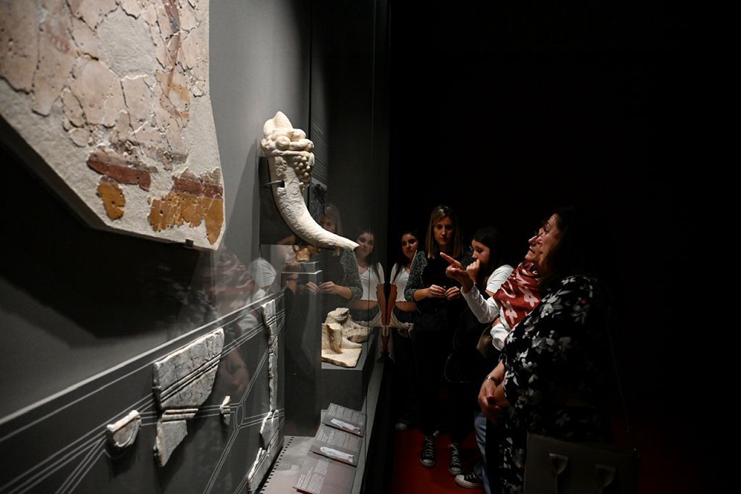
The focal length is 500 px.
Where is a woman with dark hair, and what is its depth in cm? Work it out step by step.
Position in the image: (552, 352)
Opposite edges: (521, 490), (581, 214)
Size in pixels = √((581 - 521)² + (490 - 214)²) = 282 px
Physical size ≈ 120.9 cm
Distance from the camera = focal length × physical size / size in pixels = 500 × 120.9 / 282 = 214.4 cm
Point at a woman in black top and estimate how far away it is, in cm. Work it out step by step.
Position in the image: (435, 319)
Opposite edges: (426, 466), (439, 206)
Size in pixels = √((439 - 426)² + (466 - 206)²) = 260 px
Physical size ≈ 183.5 cm
Distance from the camera = focal length × physical size / size in pixels = 500 × 183.5 / 260 = 352.9 cm
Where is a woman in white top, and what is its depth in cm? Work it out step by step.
Position in the image: (402, 331)
Opposite edges: (402, 232), (404, 429)
Size in pixels = √((404 - 402)² + (429 - 232)²) = 197 px
Physical size ≈ 155.6 cm
Distance from the camera = focal length × physical size / size in pixels = 500 × 155.6 / 197 = 394.9 cm
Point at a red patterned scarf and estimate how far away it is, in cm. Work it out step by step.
Position in the image: (519, 293)
Opposite edges: (510, 328), (529, 263)
Size in pixels = √((529 - 510)² + (328 - 263)²) = 68 px
Physical size ≈ 36.5 cm
Distance from the camera = focal length × physical size / size in pixels = 500 × 36.5 / 68 = 268.4 cm
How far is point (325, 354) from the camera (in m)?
2.483
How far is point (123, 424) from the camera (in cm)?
136.1
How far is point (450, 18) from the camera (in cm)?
480.1
